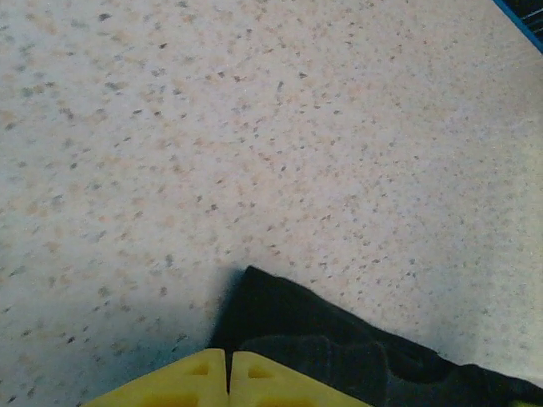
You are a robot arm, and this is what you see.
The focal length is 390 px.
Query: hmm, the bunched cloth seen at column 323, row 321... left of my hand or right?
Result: Right, judging by the image.
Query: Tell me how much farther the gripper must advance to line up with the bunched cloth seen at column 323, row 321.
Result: That'd be 0.076 metres.
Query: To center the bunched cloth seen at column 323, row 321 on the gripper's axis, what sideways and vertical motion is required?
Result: The gripper should go 0.044 metres to the right and 0.047 metres down.
